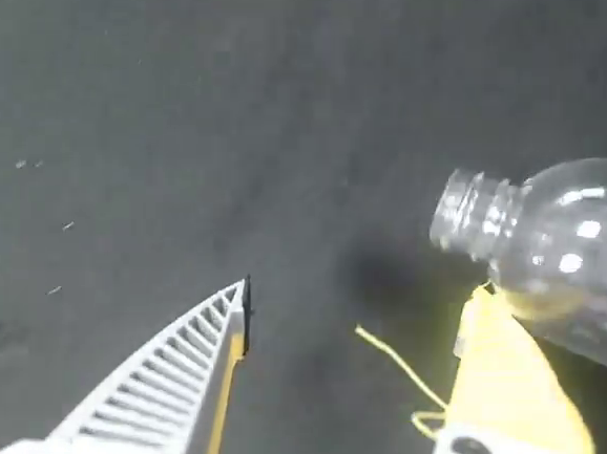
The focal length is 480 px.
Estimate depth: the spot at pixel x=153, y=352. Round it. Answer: 10 centimetres.
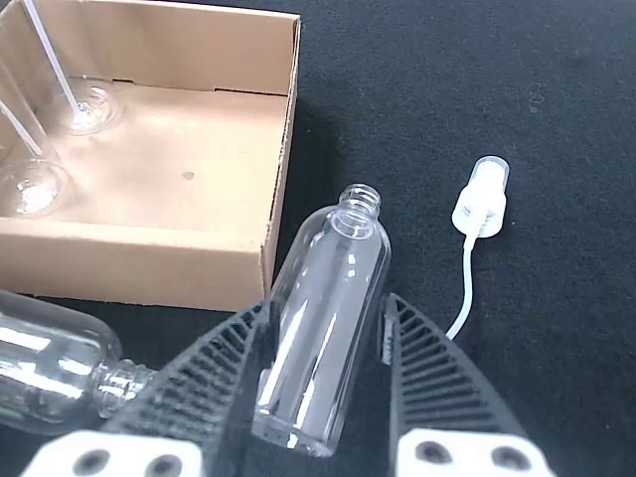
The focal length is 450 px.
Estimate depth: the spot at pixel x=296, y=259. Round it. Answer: 18 centimetres.
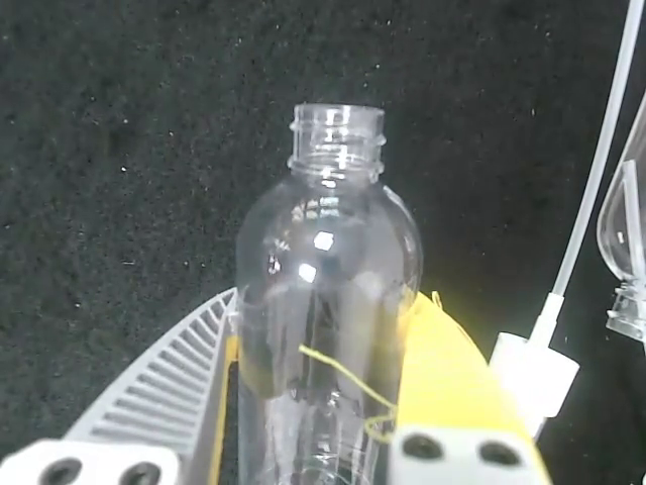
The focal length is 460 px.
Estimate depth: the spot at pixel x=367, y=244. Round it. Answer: 11 centimetres.
